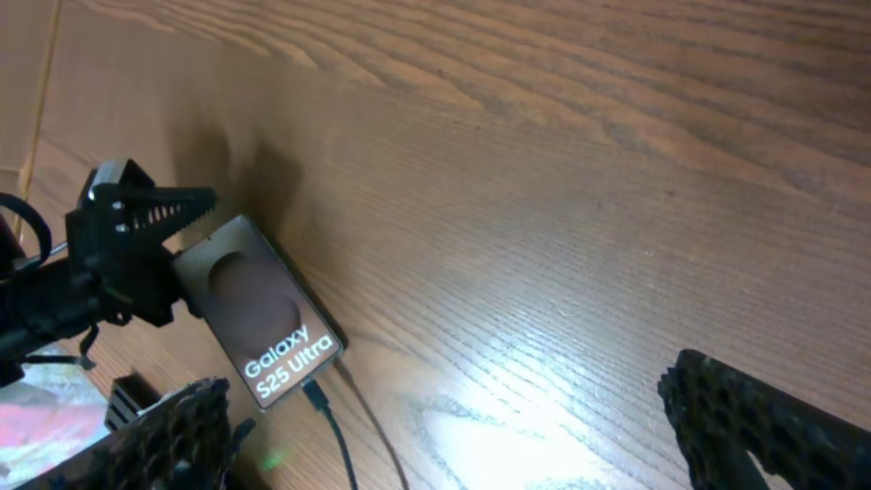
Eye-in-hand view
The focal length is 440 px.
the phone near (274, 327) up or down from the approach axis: down
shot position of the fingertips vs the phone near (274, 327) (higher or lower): lower
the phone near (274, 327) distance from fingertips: 28.9 cm
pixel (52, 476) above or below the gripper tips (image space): below
